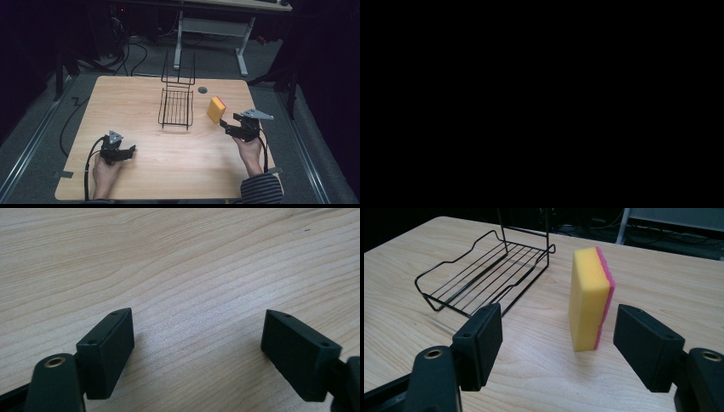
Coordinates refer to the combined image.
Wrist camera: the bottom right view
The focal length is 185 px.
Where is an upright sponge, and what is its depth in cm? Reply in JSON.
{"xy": [591, 303], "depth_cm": 17.4}
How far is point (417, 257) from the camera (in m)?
0.438
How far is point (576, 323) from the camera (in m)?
0.204
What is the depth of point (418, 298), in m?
0.337
